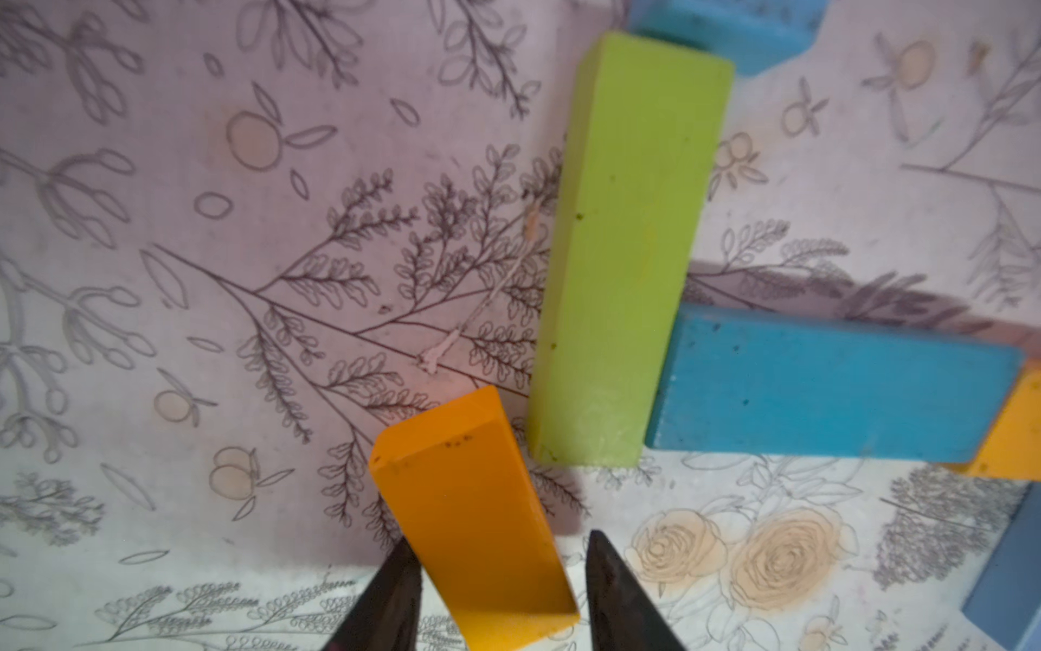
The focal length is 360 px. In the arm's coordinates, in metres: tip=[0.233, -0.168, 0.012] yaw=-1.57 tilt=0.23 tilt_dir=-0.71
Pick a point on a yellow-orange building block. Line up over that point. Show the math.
Yellow-orange building block: pixel (446, 464)
Spot straight below the gripper: (507, 543)
Offset right in the picture: about -0.014 m
Offset up in the picture: about 0.033 m
Picture right, in the arm's axes = (cos(yaw), sin(yaw)) = (cos(-1.57), sin(-1.57)) = (0.001, -1.000)
Picture up, in the arm's axes = (-sin(yaw), cos(yaw)) = (1.000, 0.001)
Move = offset right * picture right + offset up * picture up = -0.014 * (0.001, -1.000) + 0.033 * (1.000, 0.001) = (0.033, 0.014) m
Goal = tip + move = (0.233, -0.168) + (0.033, 0.014) = (0.266, -0.154) m
Length of the move = sqrt(0.033^2 + 0.014^2) = 0.036 m
Lined up already (within 0.02 m)? 0.036 >= 0.02, so no
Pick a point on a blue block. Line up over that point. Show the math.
Blue block: pixel (771, 383)
Spot straight below the gripper: (507, 543)
Offset right in the picture: about 0.055 m
Offset up in the picture: about 0.045 m
Picture right, in the arm's axes = (cos(yaw), sin(yaw)) = (cos(-1.57), sin(-1.57)) = (0.001, -1.000)
Picture up, in the arm's axes = (-sin(yaw), cos(yaw)) = (1.000, 0.001)
Move = offset right * picture right + offset up * picture up = 0.055 * (0.001, -1.000) + 0.045 * (1.000, 0.001) = (0.045, -0.055) m
Goal = tip + move = (0.233, -0.168) + (0.045, -0.055) = (0.278, -0.223) m
Length of the move = sqrt(0.045^2 + (-0.055)^2) = 0.071 m
Lined up already (within 0.02 m)? 0.071 >= 0.02, so no
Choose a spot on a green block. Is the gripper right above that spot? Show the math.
Green block: pixel (648, 100)
Spot straight below the gripper: (507, 543)
Offset right in the picture: about 0.022 m
Offset up in the picture: about 0.094 m
Picture right, in the arm's axes = (cos(yaw), sin(yaw)) = (cos(-1.57), sin(-1.57)) = (0.001, -1.000)
Picture up, in the arm's axes = (-sin(yaw), cos(yaw)) = (1.000, 0.001)
Move = offset right * picture right + offset up * picture up = 0.022 * (0.001, -1.000) + 0.094 * (1.000, 0.001) = (0.094, -0.022) m
Goal = tip + move = (0.233, -0.168) + (0.094, -0.022) = (0.327, -0.190) m
Length of the move = sqrt(0.094^2 + (-0.022)^2) = 0.097 m
Lined up (within 0.02 m)? 0.097 >= 0.02, so no
